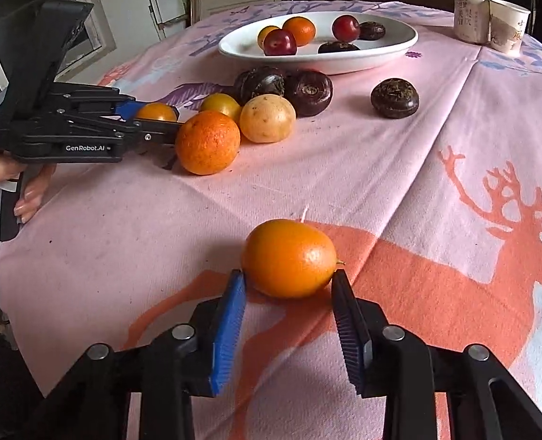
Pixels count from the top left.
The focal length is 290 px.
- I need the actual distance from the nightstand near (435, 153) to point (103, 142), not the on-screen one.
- Not in the image.
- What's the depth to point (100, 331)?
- 0.127 meters.
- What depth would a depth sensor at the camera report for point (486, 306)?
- 0.103 meters.
